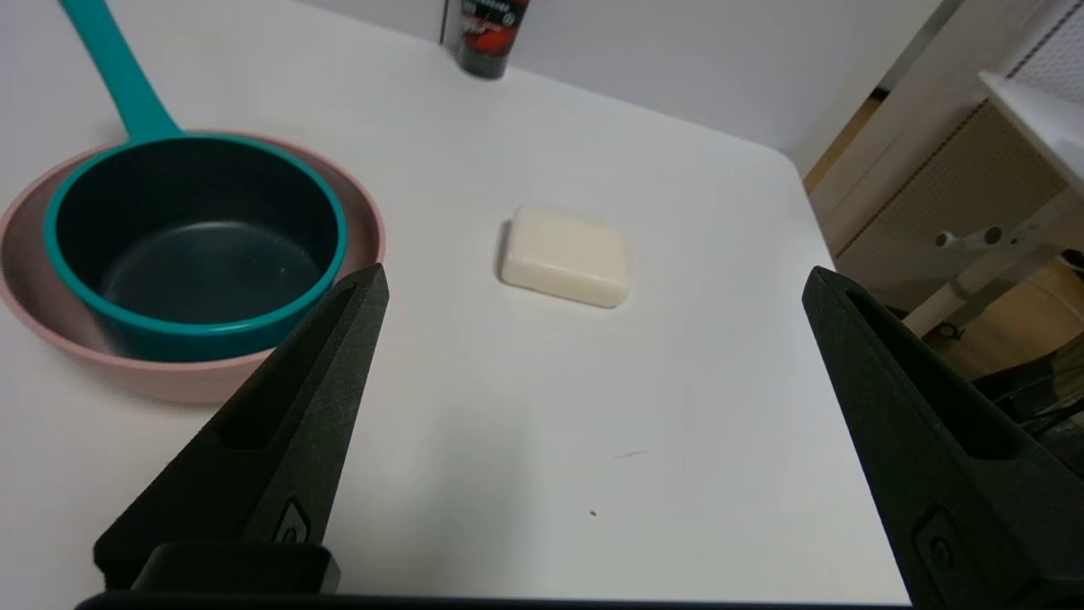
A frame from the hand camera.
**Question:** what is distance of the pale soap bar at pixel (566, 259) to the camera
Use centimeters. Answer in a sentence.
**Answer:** The pale soap bar at pixel (566, 259) is at a depth of 36.2 cm.

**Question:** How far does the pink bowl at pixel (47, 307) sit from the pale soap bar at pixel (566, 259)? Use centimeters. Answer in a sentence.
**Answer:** The distance of the pale soap bar at pixel (566, 259) from the pink bowl at pixel (47, 307) is about 26.1 cm.

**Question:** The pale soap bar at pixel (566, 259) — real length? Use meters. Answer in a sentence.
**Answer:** The estimated length of the pale soap bar at pixel (566, 259) is 0.083 m.

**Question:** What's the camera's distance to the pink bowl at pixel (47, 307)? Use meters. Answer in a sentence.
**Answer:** The camera sees the pink bowl at pixel (47, 307) at a depth of 0.226 m.

